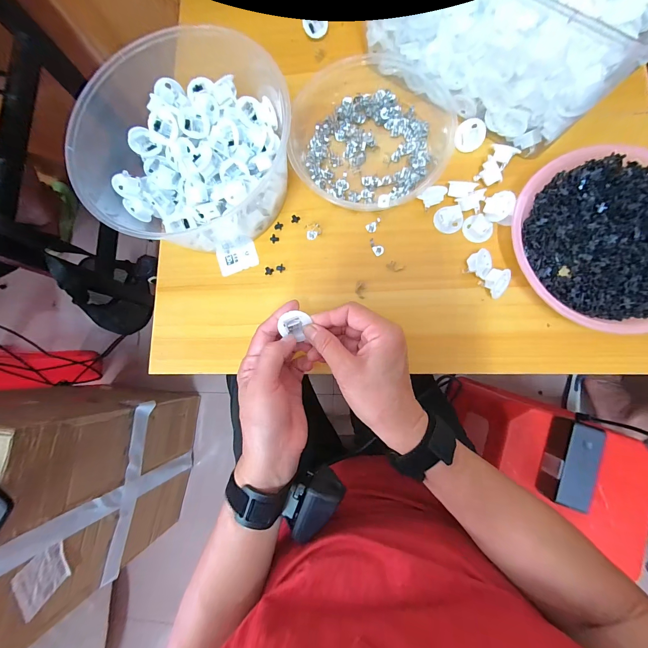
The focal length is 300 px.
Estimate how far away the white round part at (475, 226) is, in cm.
34.4
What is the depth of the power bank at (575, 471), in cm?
49.4
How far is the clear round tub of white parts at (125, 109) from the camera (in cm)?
34.8
